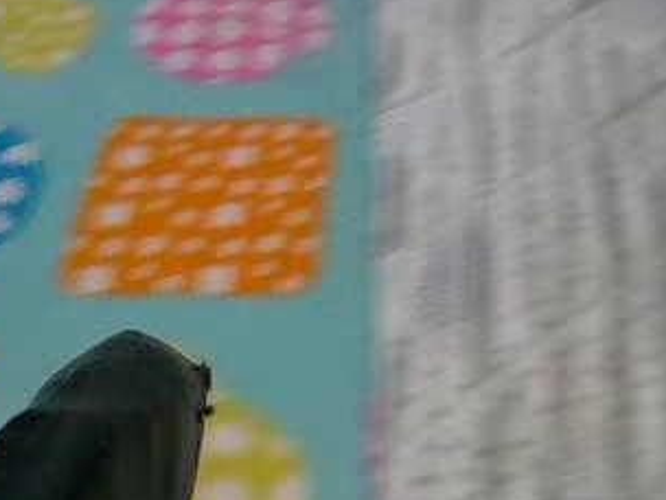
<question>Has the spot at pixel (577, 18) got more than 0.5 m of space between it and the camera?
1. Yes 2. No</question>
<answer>1</answer>
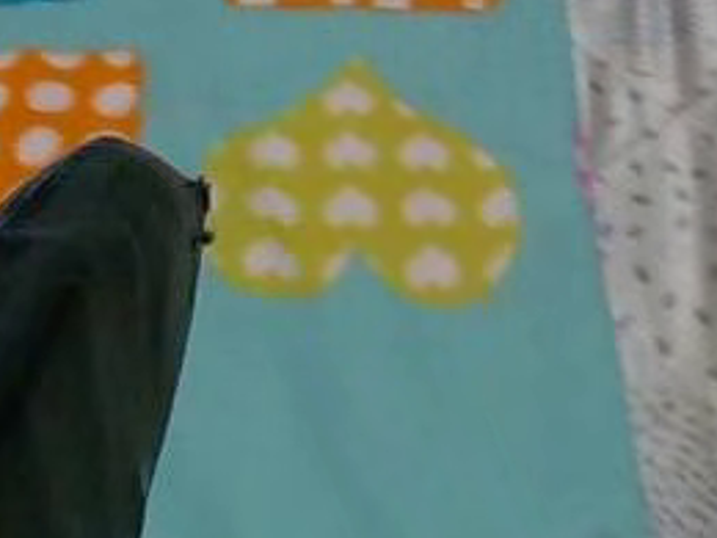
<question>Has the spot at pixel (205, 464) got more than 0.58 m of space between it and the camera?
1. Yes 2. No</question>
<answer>2</answer>
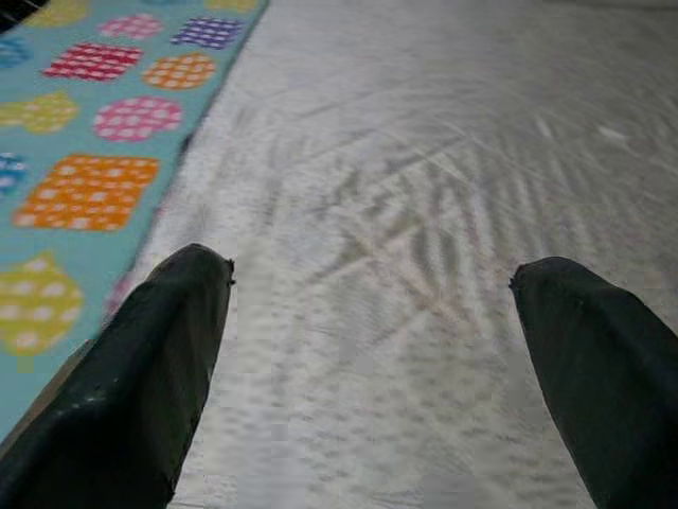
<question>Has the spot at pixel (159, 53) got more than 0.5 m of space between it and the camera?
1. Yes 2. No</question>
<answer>1</answer>
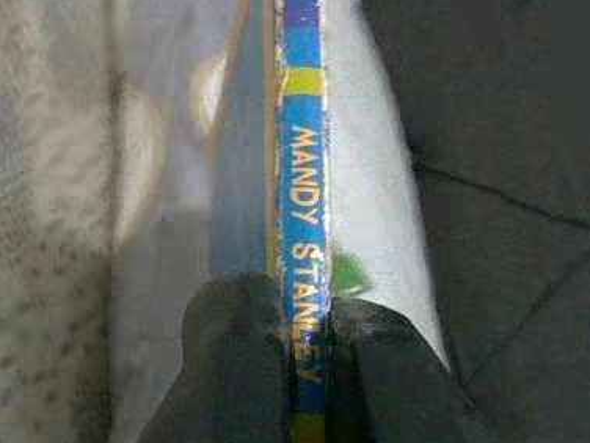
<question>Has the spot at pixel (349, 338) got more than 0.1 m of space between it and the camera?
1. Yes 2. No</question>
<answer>2</answer>
